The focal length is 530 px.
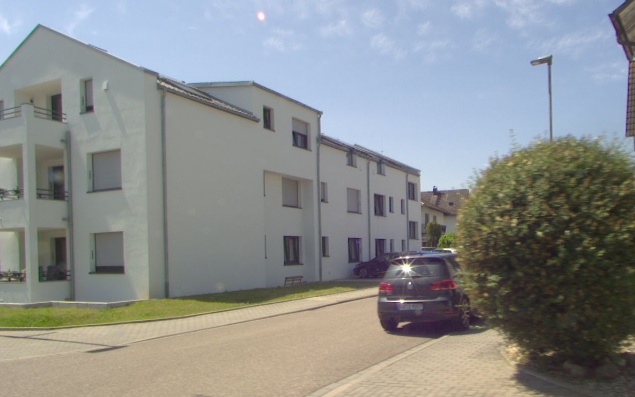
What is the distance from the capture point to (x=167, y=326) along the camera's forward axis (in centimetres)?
1204

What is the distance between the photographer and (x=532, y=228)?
16.4ft

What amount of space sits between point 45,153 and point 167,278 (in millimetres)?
7405

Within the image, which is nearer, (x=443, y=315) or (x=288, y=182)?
(x=443, y=315)

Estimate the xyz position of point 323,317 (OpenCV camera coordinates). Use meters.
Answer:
(0.16, 2.85, 13.04)

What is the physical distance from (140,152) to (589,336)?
17189mm

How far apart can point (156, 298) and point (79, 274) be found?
3.96 metres

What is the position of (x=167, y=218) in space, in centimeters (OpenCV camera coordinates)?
(-528, 75, 1961)

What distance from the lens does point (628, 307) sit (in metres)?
4.93

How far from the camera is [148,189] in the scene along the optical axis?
19.2 m

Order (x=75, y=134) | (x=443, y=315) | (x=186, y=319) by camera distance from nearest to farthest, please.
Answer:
(x=443, y=315)
(x=186, y=319)
(x=75, y=134)

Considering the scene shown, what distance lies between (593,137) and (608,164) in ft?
1.16

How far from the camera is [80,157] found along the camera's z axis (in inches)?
835

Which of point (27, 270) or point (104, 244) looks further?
point (27, 270)

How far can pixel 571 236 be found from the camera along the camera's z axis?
15.6ft

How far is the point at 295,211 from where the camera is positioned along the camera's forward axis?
27.8 metres

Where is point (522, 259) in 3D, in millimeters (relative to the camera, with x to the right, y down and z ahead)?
(2070, 581, 5085)

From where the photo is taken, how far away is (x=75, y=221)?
21.2 meters

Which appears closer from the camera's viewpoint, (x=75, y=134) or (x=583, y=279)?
(x=583, y=279)

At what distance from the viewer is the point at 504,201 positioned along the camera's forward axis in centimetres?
519

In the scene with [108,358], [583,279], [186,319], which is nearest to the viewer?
[583,279]

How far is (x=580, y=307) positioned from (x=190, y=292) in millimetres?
17280

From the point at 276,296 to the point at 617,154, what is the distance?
14.1m
